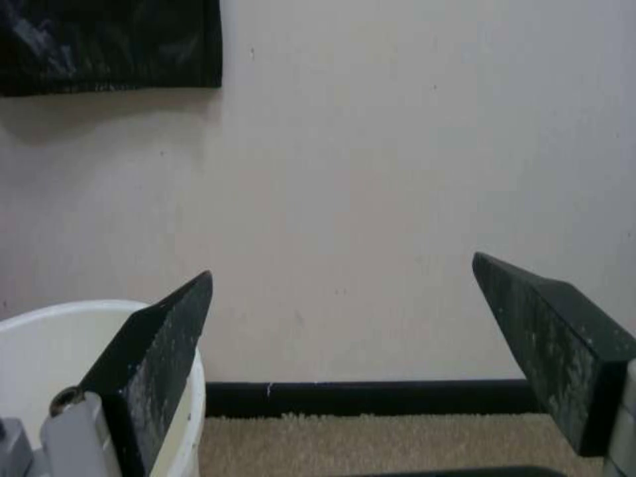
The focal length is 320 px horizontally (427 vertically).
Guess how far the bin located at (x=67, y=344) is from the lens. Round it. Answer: 30 centimetres.
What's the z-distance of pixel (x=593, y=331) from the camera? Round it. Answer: 8 centimetres.
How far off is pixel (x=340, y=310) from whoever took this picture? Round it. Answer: 49 centimetres.
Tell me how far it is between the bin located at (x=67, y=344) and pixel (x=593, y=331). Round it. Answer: 38 centimetres.
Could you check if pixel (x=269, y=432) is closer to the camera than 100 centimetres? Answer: Yes.
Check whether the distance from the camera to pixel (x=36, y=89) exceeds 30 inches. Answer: No.
